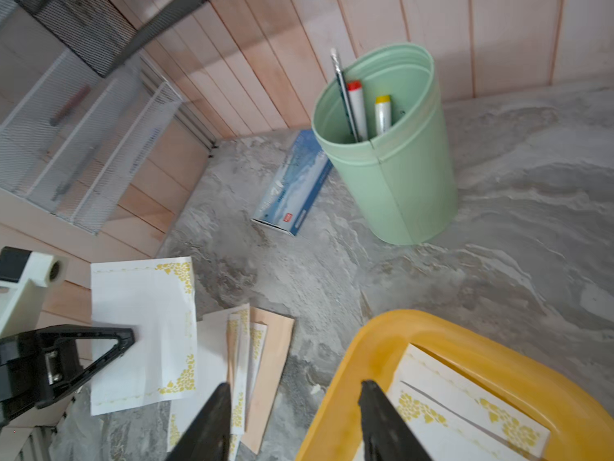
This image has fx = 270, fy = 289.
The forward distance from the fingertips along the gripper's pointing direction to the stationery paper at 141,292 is 17 cm.
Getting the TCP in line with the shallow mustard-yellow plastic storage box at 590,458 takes 18 cm to the right and 10 cm down.
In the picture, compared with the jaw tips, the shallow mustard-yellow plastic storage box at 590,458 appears lower.
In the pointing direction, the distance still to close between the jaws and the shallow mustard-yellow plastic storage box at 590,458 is 3 cm.
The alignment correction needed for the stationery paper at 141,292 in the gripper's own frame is 17 cm to the left and 8 cm down.
